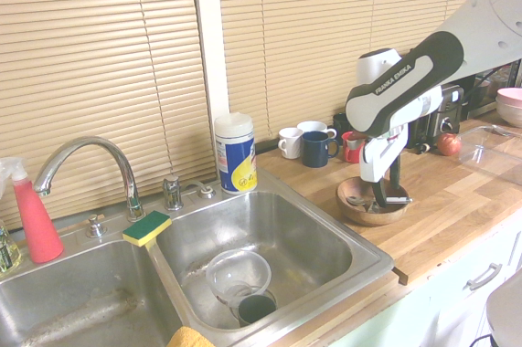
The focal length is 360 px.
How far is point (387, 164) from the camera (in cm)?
78.4
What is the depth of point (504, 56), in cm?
45.4
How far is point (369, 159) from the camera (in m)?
0.737
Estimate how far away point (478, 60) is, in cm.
46.6
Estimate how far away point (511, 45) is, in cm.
43.8
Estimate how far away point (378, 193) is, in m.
0.811
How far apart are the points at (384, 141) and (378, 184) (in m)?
0.100
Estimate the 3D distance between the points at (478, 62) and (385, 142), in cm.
31.7
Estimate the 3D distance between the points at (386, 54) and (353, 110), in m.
0.148
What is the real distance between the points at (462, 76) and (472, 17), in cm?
7.9
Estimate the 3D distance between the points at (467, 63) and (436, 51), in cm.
4.1
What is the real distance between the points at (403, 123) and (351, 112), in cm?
9.5
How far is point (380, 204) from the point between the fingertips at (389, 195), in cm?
5.0
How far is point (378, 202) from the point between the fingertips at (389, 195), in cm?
5.2
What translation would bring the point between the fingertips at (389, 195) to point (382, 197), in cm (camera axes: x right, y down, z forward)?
-3.6, -0.3, -4.9
